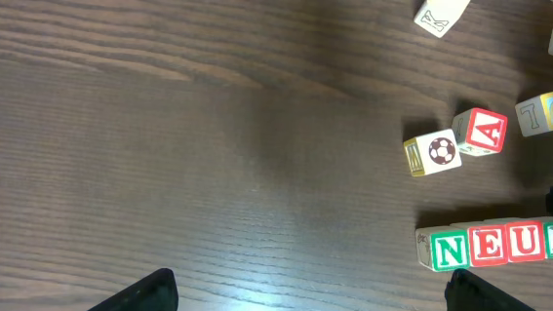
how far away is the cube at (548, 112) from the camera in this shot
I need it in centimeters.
About 24.8 cm
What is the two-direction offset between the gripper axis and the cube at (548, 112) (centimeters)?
Right by 18.9 cm, up by 0.8 cm
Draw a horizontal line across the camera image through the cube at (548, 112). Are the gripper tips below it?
Yes
